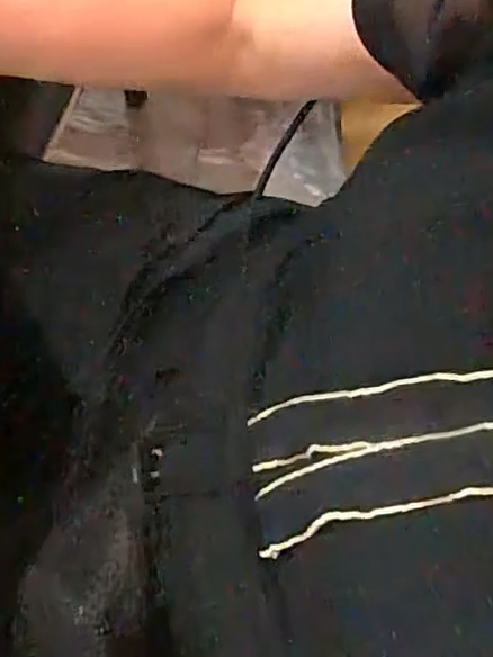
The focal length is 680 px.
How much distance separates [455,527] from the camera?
0.956ft

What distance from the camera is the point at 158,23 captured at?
36.1 cm

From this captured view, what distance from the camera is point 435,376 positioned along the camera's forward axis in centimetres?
21.9

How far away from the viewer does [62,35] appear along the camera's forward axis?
0.356 meters

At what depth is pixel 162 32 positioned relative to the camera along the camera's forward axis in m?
0.366

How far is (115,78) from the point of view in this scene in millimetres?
385
